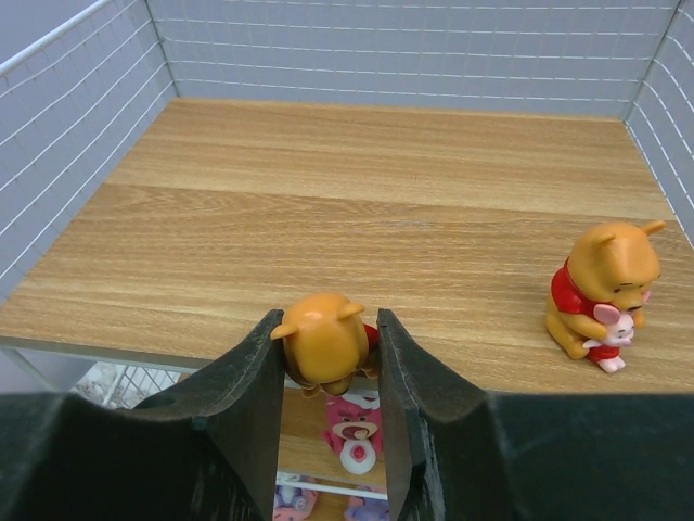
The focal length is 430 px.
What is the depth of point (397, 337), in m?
0.115
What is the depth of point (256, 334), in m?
0.119
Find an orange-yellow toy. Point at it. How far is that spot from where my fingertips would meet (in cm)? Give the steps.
Where the fingertips would meet: at (332, 319), depth ≈ 14.9 cm
Orange-yellow toy: at (329, 342), depth ≈ 12.5 cm
Ahead = object depth − fingertip depth = 12.5 − 14.9 = -2.4 cm
Right of the fingertips ≈ 0.0 cm
Down from the fingertips ≈ 0.4 cm
Straight-line distance = √(ahead² + right² + down²) = √((-2.4)² + 0.0² + 0.4²) = 2.4 cm
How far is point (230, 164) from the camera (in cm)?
23.4
